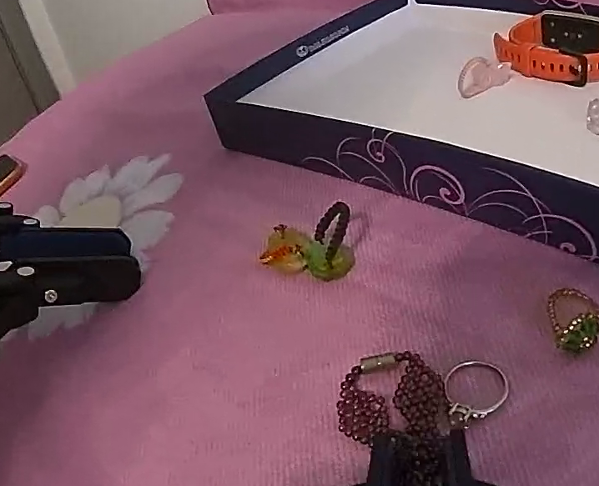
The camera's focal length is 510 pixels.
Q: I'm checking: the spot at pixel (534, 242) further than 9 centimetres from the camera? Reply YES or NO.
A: YES
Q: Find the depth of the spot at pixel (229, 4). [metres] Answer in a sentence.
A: The camera sees the spot at pixel (229, 4) at a depth of 0.596 metres.
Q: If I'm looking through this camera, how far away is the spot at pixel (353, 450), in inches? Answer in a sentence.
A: Along the camera's viewing axis, the spot at pixel (353, 450) is 5.0 inches out.
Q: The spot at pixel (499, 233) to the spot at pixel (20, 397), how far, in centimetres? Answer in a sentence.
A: The segment joining the spot at pixel (499, 233) and the spot at pixel (20, 397) has a length of 20.1 centimetres.
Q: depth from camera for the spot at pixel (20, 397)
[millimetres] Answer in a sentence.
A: The spot at pixel (20, 397) appears at a camera distance of 186 millimetres.
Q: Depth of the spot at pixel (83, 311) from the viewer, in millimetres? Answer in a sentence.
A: Relative to the camera, the spot at pixel (83, 311) sits at a depth of 212 millimetres.
